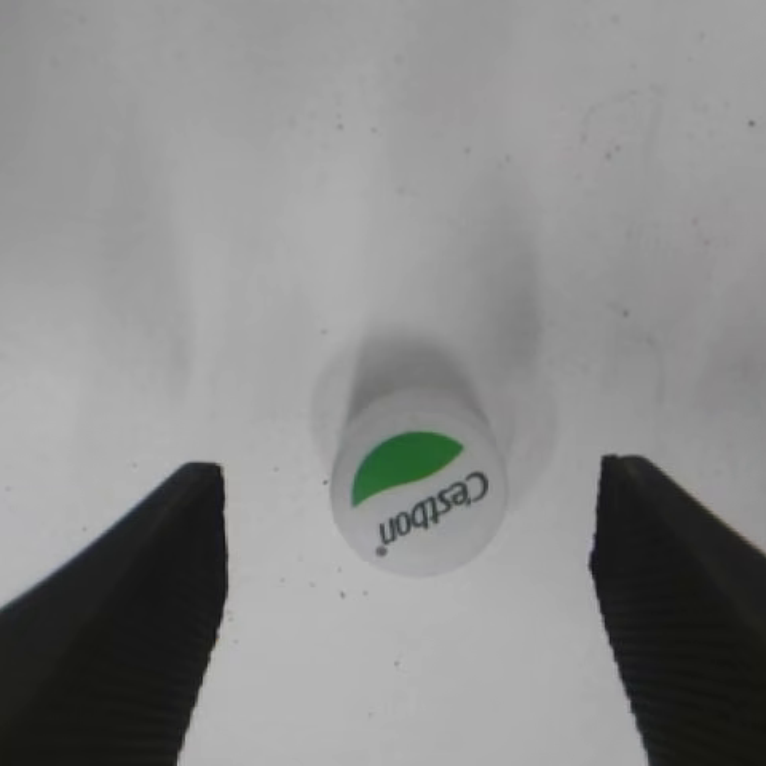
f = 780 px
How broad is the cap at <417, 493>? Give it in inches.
1.1 in
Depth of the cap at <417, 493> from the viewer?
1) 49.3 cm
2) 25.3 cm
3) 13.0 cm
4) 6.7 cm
3
